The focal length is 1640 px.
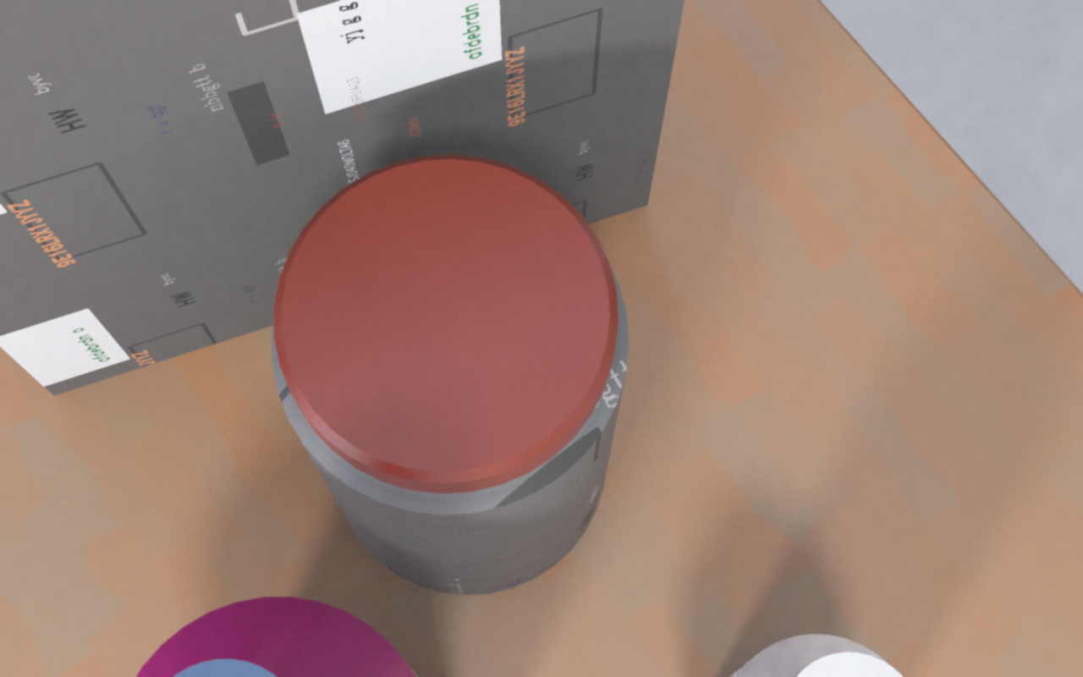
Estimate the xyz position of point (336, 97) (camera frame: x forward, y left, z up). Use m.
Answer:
(0.377, 0.047, 0.056)

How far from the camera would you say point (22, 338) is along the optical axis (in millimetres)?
448

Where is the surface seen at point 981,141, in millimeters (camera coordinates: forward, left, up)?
(1548, -416, 186)

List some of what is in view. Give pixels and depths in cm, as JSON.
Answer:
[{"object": "jar", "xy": [453, 367], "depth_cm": 34.7}]

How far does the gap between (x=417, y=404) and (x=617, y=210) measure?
0.183 metres

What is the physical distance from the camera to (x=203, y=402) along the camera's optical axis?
19.62 inches

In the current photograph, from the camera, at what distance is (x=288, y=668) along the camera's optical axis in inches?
12.47

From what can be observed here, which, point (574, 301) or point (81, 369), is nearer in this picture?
point (574, 301)

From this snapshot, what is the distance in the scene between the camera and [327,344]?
0.348m

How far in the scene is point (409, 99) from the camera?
391mm

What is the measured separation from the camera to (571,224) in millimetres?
356

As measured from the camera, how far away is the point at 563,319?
0.350 m

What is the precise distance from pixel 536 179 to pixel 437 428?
0.198ft

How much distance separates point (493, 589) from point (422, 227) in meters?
0.149

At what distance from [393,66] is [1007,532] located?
0.240 meters

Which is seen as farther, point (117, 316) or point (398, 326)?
point (117, 316)

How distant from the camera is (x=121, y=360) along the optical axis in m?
0.489

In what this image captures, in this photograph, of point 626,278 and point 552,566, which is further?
point 626,278
